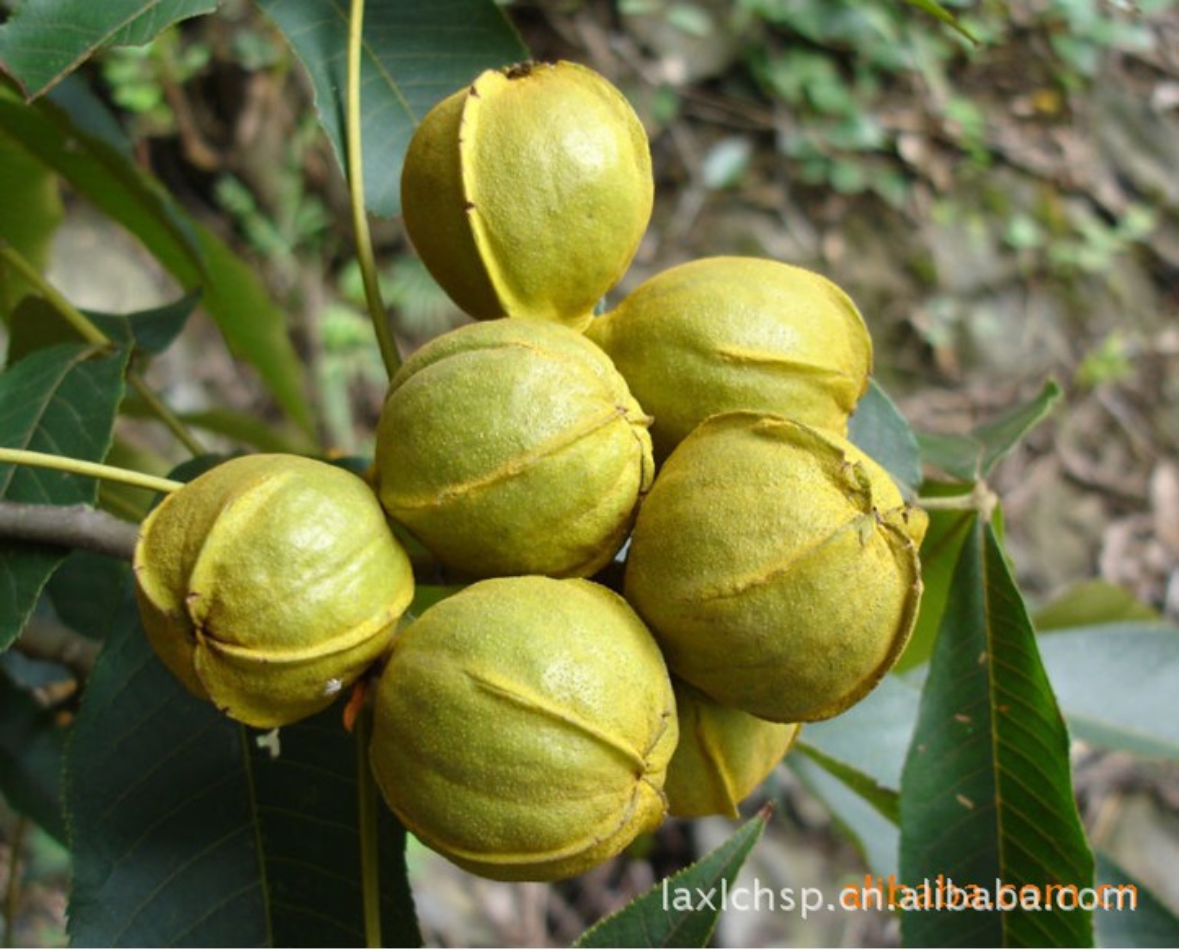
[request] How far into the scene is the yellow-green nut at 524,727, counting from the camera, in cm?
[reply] 19.0 centimeters
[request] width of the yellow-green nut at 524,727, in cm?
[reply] 3.5 centimeters
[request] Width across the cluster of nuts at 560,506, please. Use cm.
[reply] 8.5 centimeters
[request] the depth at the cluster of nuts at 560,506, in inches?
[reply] 7.9 inches
